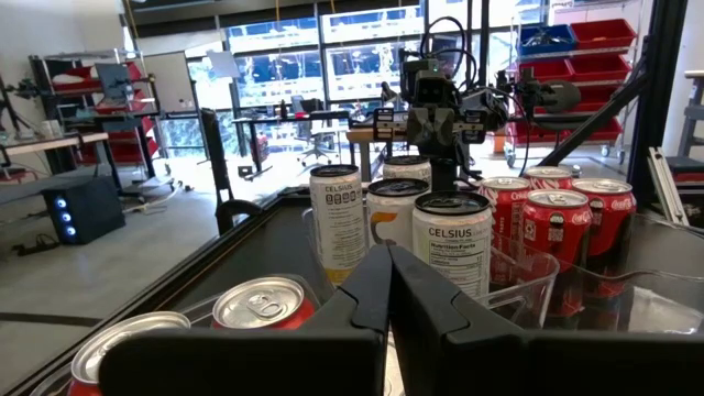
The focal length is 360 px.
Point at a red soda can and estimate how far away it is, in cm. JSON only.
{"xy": [265, 303], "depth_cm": 24.3}
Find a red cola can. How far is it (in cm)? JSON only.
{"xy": [556, 221], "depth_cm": 35.2}
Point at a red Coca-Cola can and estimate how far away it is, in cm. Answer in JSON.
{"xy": [548, 177], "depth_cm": 42.9}
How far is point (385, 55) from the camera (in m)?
4.077
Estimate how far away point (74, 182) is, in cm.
309.3
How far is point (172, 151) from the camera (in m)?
4.281
